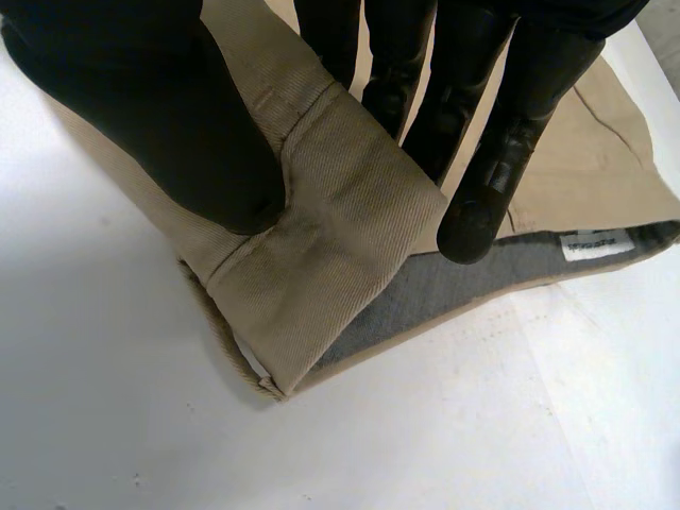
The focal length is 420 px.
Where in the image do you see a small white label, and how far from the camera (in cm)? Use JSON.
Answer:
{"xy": [598, 243], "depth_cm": 28.7}

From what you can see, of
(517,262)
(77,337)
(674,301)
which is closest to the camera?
(77,337)

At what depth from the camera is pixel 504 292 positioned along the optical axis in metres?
0.220

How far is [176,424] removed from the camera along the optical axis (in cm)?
13.3

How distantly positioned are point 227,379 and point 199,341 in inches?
0.65

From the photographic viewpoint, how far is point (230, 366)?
146 millimetres

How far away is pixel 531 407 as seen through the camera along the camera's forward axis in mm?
204

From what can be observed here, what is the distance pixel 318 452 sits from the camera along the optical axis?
148 millimetres

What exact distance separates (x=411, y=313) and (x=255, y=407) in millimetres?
77

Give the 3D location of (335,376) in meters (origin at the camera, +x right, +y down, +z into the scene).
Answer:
(0.000, 0.047, 0.159)

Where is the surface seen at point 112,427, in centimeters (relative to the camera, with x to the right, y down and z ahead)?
(-6.8, 5.3, 12.5)

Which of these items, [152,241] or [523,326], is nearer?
[152,241]

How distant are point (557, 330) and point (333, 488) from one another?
0.158 m

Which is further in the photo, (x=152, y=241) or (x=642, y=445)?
(x=642, y=445)

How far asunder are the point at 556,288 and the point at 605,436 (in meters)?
0.083

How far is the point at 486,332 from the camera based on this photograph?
204mm

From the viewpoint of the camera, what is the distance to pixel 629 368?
0.854 feet

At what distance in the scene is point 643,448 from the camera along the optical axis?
240 mm
